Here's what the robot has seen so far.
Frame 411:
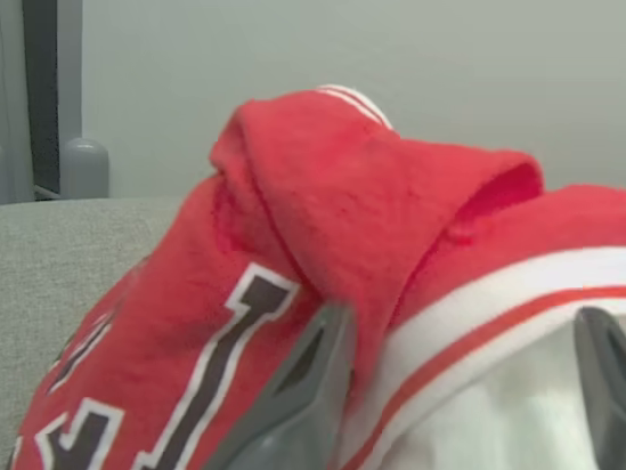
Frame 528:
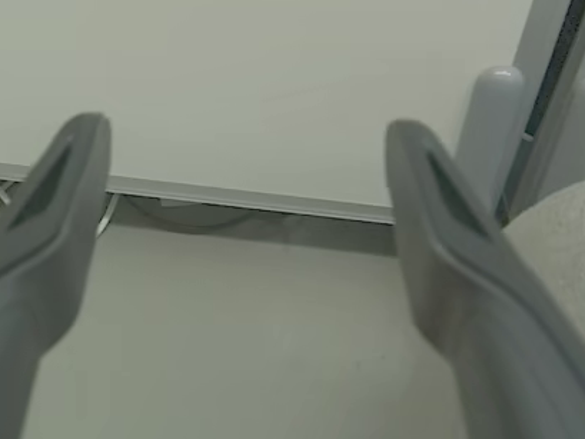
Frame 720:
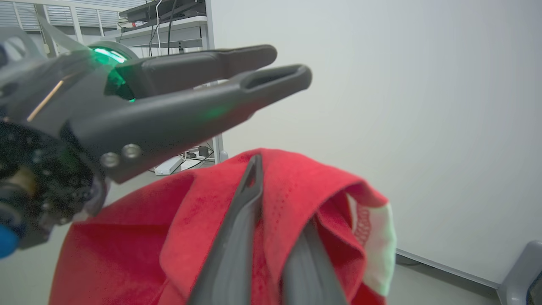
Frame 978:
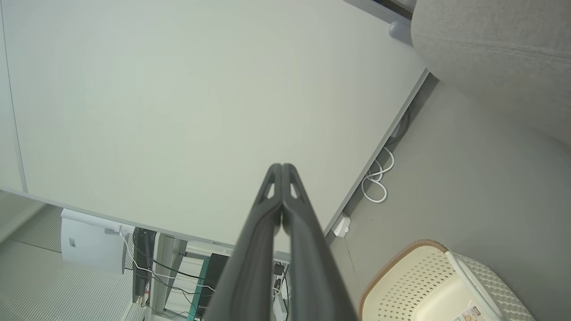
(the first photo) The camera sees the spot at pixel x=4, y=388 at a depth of 20.6 cm.
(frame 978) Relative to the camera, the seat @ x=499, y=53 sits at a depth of 19.3 cm.
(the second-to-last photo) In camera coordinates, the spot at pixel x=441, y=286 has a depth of 58.8 cm.
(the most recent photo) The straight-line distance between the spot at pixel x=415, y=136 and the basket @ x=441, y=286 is 43.9 cm.
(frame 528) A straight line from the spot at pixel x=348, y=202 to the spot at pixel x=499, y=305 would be 60.1 cm long.
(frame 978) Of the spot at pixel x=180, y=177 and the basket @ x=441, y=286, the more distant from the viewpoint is the spot at pixel x=180, y=177.
